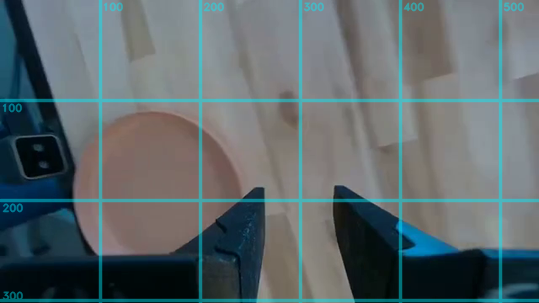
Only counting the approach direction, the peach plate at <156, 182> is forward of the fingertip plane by 168 mm.
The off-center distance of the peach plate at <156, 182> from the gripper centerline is 139 mm to the left.
